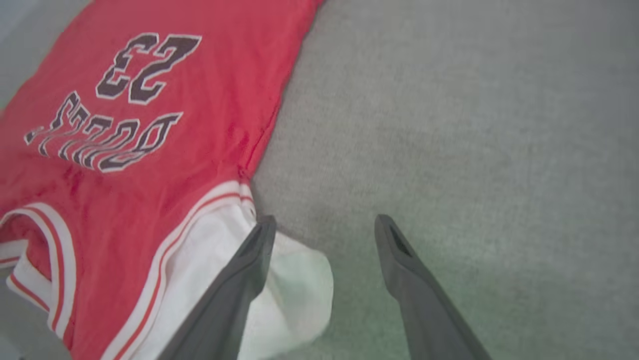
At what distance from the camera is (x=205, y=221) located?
140 millimetres

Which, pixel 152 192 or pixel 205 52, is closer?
pixel 152 192

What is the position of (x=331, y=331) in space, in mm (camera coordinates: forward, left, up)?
(134, -7, -83)

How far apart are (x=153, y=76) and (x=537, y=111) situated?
0.992 ft

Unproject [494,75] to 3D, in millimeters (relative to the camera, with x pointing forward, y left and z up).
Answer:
(167, -123, 73)

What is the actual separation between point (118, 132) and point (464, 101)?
0.880 ft

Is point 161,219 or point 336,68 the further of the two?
point 336,68

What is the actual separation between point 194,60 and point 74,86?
145 mm

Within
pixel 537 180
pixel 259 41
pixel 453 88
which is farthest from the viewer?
pixel 259 41

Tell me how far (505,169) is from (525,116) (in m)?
0.042

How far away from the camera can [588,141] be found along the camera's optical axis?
0.142 meters

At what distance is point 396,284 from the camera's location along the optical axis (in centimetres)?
8.3

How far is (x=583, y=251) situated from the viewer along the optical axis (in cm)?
12.2

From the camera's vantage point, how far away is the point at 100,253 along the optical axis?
161mm

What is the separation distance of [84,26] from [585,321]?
1.764 feet

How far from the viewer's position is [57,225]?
180 millimetres

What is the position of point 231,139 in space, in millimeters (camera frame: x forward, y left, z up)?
(174, 62, 28)

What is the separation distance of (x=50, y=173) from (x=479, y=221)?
325 millimetres

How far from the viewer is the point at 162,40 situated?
23.8cm

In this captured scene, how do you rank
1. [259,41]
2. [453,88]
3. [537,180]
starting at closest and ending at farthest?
1. [537,180]
2. [453,88]
3. [259,41]

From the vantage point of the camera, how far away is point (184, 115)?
192 millimetres

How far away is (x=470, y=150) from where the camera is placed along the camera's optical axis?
0.149m

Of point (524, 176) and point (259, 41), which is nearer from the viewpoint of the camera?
point (524, 176)
